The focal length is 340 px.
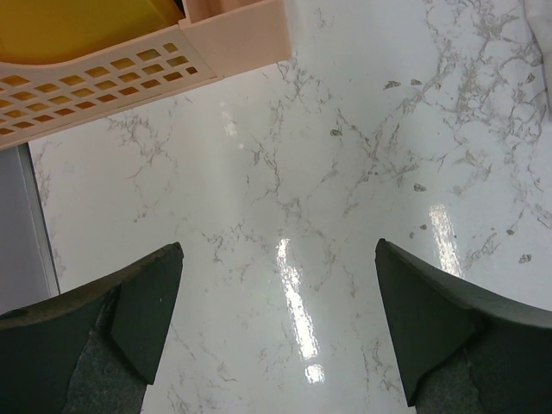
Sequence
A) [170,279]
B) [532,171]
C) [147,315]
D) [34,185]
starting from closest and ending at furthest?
1. [147,315]
2. [170,279]
3. [532,171]
4. [34,185]

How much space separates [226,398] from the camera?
1.008ft

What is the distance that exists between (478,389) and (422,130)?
0.252 meters

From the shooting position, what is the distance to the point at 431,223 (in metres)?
0.287

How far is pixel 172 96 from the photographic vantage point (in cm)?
31.1

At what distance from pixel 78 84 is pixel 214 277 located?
19.1 centimetres

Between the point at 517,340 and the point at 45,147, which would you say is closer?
the point at 517,340

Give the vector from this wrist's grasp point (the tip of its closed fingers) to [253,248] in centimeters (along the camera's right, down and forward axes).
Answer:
(-2.3, 1.8, 15.4)

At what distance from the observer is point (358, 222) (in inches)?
11.56

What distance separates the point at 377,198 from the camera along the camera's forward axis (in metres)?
0.292

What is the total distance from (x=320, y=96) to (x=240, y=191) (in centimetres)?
11.0

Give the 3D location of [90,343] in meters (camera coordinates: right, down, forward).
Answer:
(-0.045, 0.032, 0.078)

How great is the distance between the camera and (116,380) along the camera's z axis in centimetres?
9.0

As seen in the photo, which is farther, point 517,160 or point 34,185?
point 34,185

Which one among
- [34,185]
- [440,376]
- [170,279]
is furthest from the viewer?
[34,185]

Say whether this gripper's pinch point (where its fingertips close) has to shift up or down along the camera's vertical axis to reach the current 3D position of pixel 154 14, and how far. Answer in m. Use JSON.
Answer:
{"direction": "up", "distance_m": 0.141}

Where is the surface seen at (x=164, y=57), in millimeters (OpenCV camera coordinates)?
(-86, -112, 248)

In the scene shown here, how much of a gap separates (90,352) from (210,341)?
0.247 metres

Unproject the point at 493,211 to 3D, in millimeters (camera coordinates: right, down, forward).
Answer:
(179, 3, 281)

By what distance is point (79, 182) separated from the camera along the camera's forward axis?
321mm

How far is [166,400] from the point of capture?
1.028ft

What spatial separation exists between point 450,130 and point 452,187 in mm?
48

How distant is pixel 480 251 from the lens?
0.283 meters

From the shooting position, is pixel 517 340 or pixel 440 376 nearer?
pixel 517 340

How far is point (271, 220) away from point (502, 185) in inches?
7.77

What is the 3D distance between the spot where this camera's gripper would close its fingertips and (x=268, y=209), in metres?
0.154

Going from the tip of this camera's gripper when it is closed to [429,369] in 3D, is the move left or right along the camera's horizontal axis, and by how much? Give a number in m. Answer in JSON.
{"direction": "right", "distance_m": 0.044}
